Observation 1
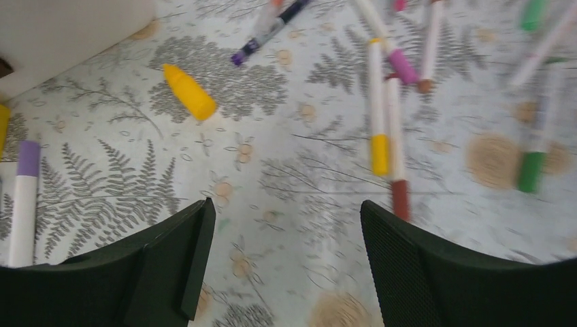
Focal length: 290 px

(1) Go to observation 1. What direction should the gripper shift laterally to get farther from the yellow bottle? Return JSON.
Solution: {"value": "right"}
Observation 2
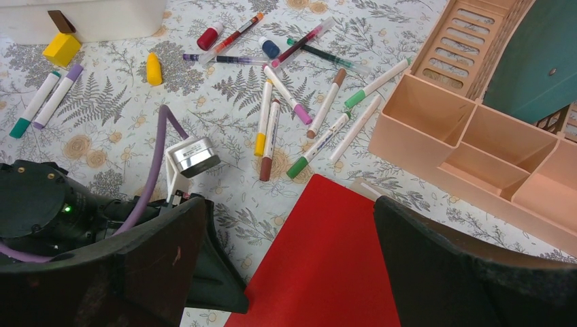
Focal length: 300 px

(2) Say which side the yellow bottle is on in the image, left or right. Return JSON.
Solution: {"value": "left"}
